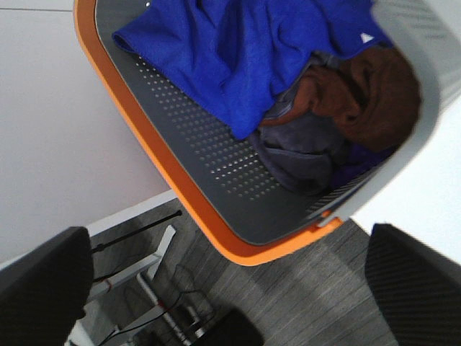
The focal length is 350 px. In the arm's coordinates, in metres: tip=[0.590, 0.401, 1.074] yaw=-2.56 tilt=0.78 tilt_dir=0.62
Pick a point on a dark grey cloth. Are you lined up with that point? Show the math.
Dark grey cloth: at (302, 151)
Where the gripper would land if it went straight down: (394, 148)
Offset right in the picture ≈ -0.137 m
Offset up in the picture ≈ -0.075 m
Picture right, in the arm's axes = (cos(yaw), sin(yaw)) = (cos(-2.56), sin(-2.56)) = (-0.836, -0.549)
Picture up, in the arm's axes = (-sin(yaw), cos(yaw)) = (0.549, -0.836)
Move = offset right × picture right + offset up × picture up = -0.137 × (-0.836, -0.549) + (-0.075) × (0.549, -0.836) = (0.073, 0.138) m
Goal = tip + move = (0.590, 0.401) + (0.073, 0.138) = (0.663, 0.539) m
Length of the move = √(0.073² + 0.138²) = 0.156 m
Lined up (within 0.02 m)? 0.156 ≥ 0.02, so no
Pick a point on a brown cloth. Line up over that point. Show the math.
Brown cloth: at (360, 94)
Where the gripper would land if it went straight down: (394, 148)
Offset right in the picture ≈ -0.093 m
Offset up in the picture ≈ -0.006 m (measured parallel to the ground, though from here the point appears above the landing spot)
Picture right, in the arm's axes = (cos(yaw), sin(yaw)) = (cos(-2.56), sin(-2.56)) = (-0.836, -0.549)
Picture up, in the arm's axes = (-sin(yaw), cos(yaw)) = (0.549, -0.836)
Move = offset right × picture right + offset up × picture up = -0.093 × (-0.836, -0.549) + (-0.006) × (0.549, -0.836) = (0.074, 0.056) m
Goal = tip + move = (0.590, 0.401) + (0.074, 0.056) = (0.664, 0.457) m
Length of the move = √(0.074² + 0.056²) = 0.093 m
Lined up before the move (within 0.02 m)? 0.093 ≥ 0.02, so no
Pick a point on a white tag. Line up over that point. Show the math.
White tag: at (366, 37)
Where the gripper would land if it went straight down: (394, 148)
Offset right in the picture ≈ -0.100 m
Offset up in the picture ≈ 0.052 m
Picture right, in the arm's axes = (cos(yaw), sin(yaw)) = (cos(-2.56), sin(-2.56)) = (-0.836, -0.549)
Picture up, in the arm's axes = (-sin(yaw), cos(yaw)) = (0.549, -0.836)
Move = offset right × picture right + offset up × picture up = -0.100 × (-0.836, -0.549) + 0.052 × (0.549, -0.836) = (0.112, 0.011) m
Goal = tip + move = (0.590, 0.401) + (0.112, 0.011) = (0.702, 0.412) m
Length of the move = √(0.112² + 0.011²) = 0.113 m
Lined up before the move (within 0.02 m)? 0.113 ≥ 0.02, so no
